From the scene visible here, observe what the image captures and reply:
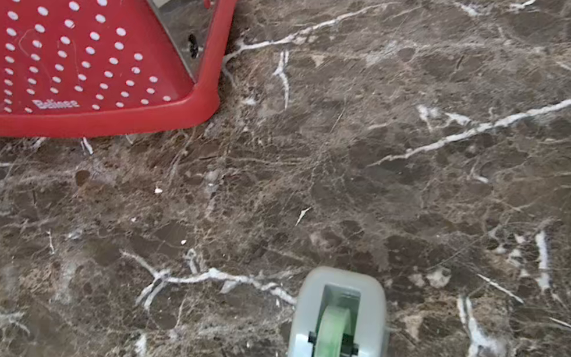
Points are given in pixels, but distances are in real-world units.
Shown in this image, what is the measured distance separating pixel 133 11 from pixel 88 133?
0.151 metres

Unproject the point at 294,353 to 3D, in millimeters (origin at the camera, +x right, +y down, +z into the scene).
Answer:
(5, 96, 234)

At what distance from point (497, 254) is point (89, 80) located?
1.117 feet

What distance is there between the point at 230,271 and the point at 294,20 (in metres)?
0.261

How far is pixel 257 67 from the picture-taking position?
40.3cm

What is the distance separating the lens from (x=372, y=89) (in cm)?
36.1

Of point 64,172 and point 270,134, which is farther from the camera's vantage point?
point 64,172

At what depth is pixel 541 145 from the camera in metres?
0.305

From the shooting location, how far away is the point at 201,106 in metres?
0.353

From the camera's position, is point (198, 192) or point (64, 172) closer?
point (198, 192)

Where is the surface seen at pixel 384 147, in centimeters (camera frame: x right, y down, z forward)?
(8.5, -2.5, 33.2)

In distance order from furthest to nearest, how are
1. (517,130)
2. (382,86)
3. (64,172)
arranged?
(64,172) → (382,86) → (517,130)

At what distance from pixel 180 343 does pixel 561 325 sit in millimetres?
259

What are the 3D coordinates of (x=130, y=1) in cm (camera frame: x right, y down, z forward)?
(-10.7, -11.4, 26.9)

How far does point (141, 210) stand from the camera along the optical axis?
0.352 m

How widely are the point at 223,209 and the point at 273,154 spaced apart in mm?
64

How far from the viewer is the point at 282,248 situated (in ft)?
1.017

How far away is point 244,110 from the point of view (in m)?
0.380

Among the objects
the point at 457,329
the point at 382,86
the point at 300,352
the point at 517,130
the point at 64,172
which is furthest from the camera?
the point at 64,172

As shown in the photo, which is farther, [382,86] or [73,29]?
[382,86]

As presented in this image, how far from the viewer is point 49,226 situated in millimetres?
364

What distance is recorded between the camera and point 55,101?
13.88 inches

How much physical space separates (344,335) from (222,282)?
0.118 metres
